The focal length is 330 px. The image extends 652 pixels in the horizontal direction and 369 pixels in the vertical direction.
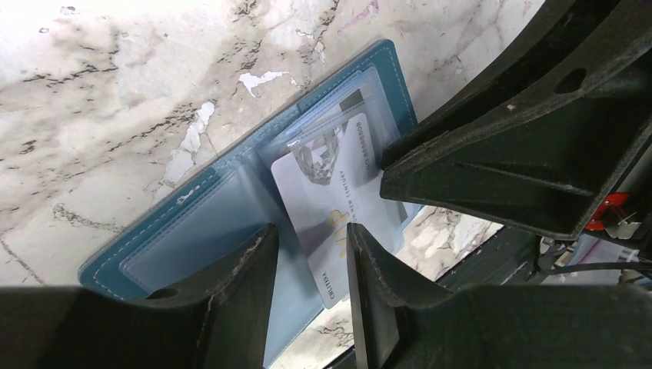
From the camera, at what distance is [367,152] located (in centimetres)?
16.6

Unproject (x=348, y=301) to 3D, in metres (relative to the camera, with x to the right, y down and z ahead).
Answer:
(0.012, 0.069, 0.204)

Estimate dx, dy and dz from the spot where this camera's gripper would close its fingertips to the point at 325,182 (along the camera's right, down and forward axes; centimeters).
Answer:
(0.6, -2.1, 0.6)

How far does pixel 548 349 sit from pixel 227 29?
12.8cm

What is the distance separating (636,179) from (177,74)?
0.548ft

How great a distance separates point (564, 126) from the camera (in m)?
0.12

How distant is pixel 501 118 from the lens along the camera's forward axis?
0.385 feet

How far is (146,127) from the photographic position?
11.3 centimetres

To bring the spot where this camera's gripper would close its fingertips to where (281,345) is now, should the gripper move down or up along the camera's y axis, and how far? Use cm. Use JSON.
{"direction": "down", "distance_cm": 6.6}

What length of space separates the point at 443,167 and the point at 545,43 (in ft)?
0.20

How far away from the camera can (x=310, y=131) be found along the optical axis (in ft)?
0.48

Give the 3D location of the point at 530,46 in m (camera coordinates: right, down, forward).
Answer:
(0.078, -0.055, 0.128)

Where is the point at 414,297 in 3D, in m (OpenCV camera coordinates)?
(0.017, 0.022, 0.068)

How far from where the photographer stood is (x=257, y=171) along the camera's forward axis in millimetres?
139

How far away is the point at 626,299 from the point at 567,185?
0.357 ft

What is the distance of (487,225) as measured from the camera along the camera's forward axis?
281 millimetres

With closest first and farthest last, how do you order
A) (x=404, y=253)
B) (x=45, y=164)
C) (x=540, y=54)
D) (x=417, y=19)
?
(x=45, y=164), (x=540, y=54), (x=417, y=19), (x=404, y=253)

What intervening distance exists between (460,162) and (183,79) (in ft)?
0.36

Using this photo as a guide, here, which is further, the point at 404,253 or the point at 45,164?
the point at 404,253

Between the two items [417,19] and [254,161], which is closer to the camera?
[254,161]

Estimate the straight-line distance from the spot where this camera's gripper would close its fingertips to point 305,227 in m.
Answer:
0.008

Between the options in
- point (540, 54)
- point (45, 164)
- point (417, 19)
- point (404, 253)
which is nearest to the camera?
point (45, 164)

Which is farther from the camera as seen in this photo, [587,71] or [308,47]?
[308,47]

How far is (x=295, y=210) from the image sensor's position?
14.9 cm

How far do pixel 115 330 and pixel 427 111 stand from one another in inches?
7.34

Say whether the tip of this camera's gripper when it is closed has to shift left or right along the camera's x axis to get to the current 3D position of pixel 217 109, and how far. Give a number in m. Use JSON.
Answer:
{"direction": "left", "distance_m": 0.035}

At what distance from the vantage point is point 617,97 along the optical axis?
0.340 feet
